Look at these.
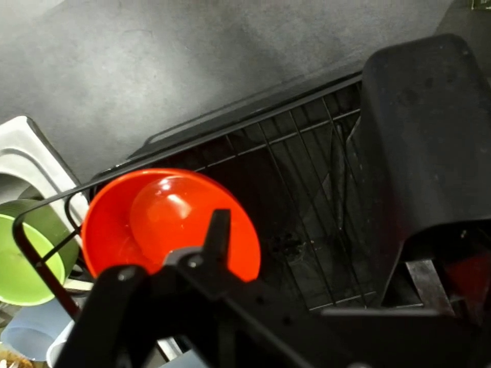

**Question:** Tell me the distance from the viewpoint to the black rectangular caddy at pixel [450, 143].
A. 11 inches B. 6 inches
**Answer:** B. 6 inches

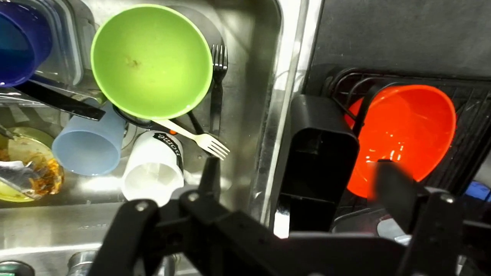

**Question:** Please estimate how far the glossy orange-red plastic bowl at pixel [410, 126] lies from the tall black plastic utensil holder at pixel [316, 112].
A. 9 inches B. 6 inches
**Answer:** B. 6 inches

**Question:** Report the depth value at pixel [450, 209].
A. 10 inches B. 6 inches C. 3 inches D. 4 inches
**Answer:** D. 4 inches

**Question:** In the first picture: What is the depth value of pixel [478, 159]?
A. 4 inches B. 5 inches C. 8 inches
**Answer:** B. 5 inches

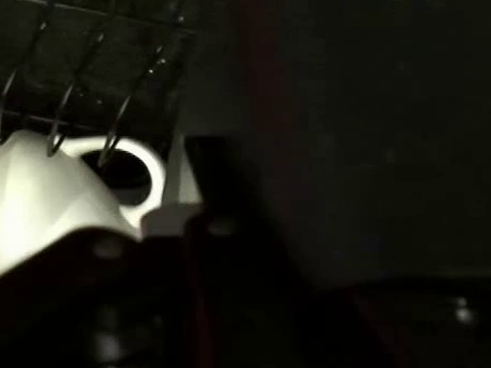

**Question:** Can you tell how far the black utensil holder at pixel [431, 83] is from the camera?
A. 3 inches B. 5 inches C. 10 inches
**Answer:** B. 5 inches

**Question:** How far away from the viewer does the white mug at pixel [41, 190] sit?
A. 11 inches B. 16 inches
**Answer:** B. 16 inches

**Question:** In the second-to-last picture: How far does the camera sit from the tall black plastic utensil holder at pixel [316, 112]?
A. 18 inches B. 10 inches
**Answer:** B. 10 inches

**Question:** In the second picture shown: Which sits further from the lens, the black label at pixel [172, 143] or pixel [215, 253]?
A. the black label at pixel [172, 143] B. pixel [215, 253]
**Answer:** A. the black label at pixel [172, 143]

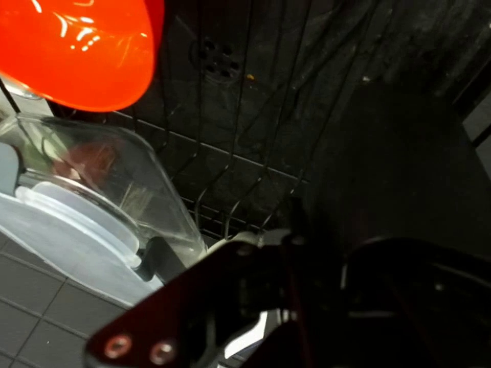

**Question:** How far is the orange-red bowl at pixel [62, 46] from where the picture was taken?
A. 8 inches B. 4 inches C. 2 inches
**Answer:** A. 8 inches

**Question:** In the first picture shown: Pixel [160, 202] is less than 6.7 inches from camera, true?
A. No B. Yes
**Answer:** A. No

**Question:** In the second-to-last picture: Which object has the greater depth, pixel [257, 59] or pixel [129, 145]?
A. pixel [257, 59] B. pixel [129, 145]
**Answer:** B. pixel [129, 145]

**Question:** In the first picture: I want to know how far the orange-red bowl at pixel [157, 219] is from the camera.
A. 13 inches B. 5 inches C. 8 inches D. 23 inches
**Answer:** A. 13 inches

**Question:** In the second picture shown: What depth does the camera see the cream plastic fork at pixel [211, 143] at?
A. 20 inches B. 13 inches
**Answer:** A. 20 inches

